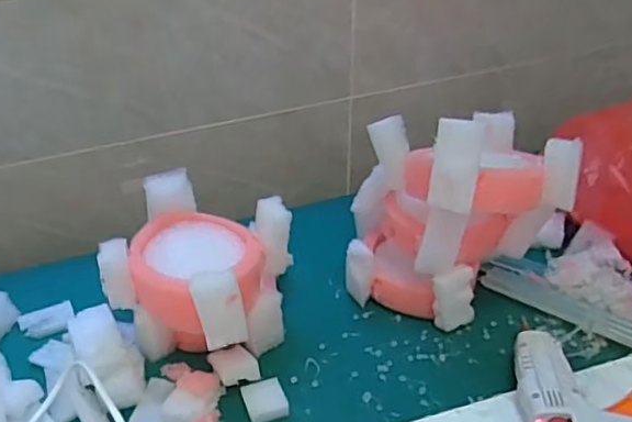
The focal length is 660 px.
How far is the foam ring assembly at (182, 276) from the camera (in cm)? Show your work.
Edge pixels: (98, 264), (291, 264)
Actual size ≈ 15.4 cm
Apparent size = 291 - 98 = 193 px
Distance from the camera = focal length · actual size / apparent size = 660 · 15.4 / 193 = 52.7 cm
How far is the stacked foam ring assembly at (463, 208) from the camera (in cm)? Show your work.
Edge pixels: (351, 203), (574, 203)
Actual size ≈ 17.9 cm
Apparent size = 574 - 351 = 223 px
Distance from the camera = focal length · actual size / apparent size = 660 · 17.9 / 223 = 53.0 cm
